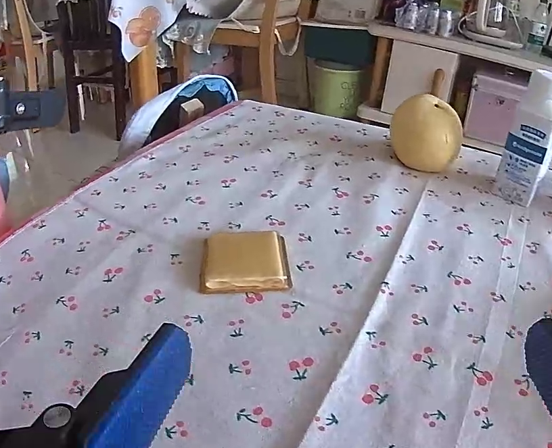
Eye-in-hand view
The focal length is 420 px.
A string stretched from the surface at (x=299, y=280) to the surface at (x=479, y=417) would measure 152 mm.
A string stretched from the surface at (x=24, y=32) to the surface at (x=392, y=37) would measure 1593 mm.
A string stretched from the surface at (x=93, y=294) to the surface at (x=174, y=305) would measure 64 mm.
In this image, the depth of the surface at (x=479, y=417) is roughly 191 mm.
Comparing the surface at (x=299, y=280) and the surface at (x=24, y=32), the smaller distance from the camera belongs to the surface at (x=299, y=280).
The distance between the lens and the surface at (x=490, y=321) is 249 mm.
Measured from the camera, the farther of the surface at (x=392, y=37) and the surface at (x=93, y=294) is the surface at (x=392, y=37).
